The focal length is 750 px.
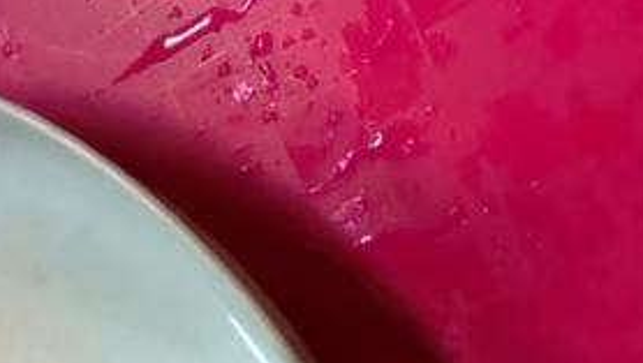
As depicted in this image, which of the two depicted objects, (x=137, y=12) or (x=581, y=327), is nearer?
(x=581, y=327)

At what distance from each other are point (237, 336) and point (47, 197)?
0.037 meters

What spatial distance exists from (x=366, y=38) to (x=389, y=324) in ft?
0.133

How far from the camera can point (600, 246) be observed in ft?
0.312

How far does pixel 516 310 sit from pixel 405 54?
3.8 cm

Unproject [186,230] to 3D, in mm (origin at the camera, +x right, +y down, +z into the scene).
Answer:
(-19, 7, 110)

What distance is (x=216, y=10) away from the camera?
11.2cm

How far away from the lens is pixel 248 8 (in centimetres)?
11.0

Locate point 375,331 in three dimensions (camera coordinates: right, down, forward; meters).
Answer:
(0.008, 0.021, 0.107)

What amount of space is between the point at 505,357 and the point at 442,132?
0.032m

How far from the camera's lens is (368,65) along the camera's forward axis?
0.104 m

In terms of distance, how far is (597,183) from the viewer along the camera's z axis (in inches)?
3.71

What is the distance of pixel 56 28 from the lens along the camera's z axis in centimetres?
12.2

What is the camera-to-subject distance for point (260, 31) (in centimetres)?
11.0

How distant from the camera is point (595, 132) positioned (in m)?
0.094

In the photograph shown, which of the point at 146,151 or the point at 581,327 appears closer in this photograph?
the point at 581,327
